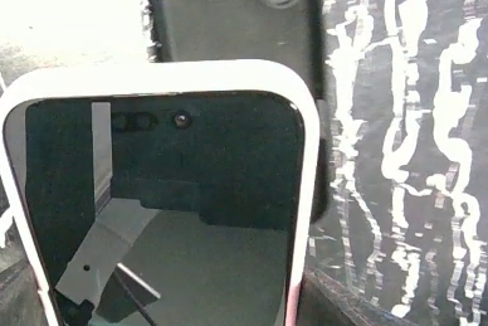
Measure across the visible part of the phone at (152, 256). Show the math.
True span ≈ 7.6 cm
Endpoints: (28, 256), (305, 256)
Span in the image = 305 − 28 = 277 px
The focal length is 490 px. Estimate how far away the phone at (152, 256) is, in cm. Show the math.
Distance = focal length × true span ÷ span in the image = 490 × 7.6 ÷ 277 = 13.4 cm
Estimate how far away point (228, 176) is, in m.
0.121
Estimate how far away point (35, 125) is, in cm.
11.6
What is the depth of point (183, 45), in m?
0.204
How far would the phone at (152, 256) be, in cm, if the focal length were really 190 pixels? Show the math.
Distance = focal length × true span ÷ span in the image = 190 × 7.6 ÷ 277 = 5.2 cm
